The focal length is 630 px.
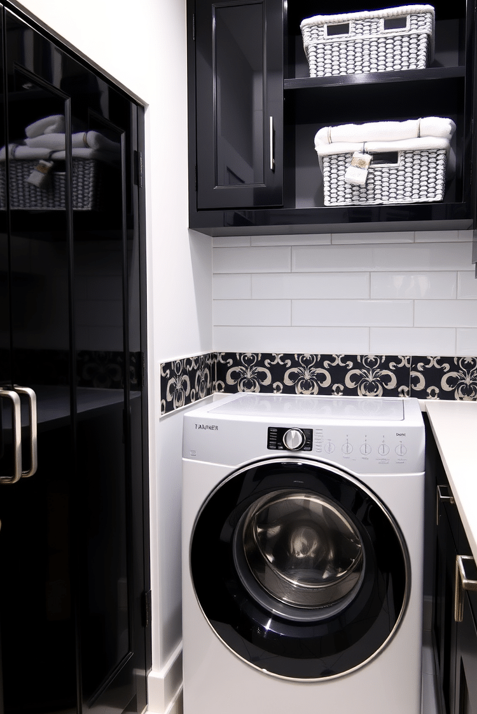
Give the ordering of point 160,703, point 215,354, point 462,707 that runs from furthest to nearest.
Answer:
point 215,354, point 160,703, point 462,707

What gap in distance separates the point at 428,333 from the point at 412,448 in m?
0.82

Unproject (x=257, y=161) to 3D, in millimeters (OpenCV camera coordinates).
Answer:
(64, -645, 2096)

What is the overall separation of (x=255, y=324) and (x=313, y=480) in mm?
955

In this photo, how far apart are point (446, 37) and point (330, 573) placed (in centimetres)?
182

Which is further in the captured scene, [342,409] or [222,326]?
[222,326]

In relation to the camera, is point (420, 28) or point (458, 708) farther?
point (420, 28)

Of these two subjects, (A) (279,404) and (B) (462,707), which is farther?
(A) (279,404)

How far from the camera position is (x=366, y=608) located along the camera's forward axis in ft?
5.23

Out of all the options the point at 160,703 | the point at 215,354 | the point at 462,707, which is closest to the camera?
the point at 462,707

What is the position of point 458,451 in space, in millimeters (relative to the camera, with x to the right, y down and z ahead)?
(517, 223, 1468)

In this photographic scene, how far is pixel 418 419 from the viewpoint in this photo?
5.48 feet

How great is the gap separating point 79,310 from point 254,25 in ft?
4.01

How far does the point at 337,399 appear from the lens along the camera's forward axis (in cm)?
218

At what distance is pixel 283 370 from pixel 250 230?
0.54 m

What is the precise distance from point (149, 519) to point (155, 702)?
0.54 m

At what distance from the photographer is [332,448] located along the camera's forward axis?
1.60 m

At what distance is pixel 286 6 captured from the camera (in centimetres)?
204

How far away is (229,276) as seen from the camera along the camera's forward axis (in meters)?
2.46

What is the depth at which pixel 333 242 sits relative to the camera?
2.35 meters

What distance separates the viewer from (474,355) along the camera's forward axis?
2.24m

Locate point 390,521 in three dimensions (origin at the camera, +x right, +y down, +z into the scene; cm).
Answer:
(38, 41, 157)

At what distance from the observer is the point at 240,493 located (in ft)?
5.50
